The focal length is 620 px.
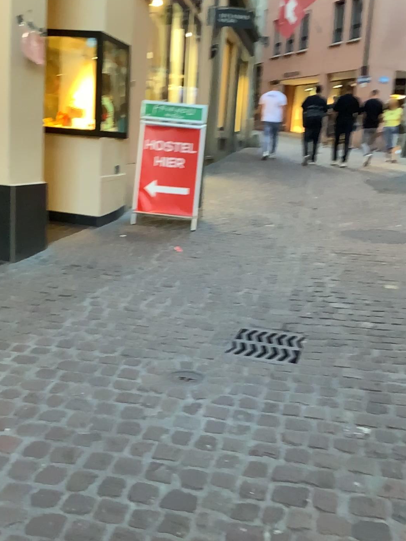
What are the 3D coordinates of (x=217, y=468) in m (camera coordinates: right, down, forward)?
(0.05, 0.66, 2.12)

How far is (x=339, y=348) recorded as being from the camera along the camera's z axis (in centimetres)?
319

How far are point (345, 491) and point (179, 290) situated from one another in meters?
2.19

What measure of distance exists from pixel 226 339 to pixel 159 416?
2.96ft

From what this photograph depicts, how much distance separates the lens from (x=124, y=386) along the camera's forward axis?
2645mm

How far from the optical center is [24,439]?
2.19m

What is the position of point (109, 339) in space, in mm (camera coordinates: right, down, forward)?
(-467, 347, 3135)

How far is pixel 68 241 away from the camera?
497 cm

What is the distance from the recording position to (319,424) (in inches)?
95.1

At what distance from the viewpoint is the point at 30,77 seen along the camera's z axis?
4.29m

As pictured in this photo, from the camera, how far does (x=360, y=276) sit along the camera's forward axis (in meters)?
4.49

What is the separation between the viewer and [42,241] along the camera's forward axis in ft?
15.5

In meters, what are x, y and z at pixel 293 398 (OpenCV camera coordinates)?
(0.38, 0.54, 2.63)

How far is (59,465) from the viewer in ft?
6.74

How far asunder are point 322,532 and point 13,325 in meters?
1.97
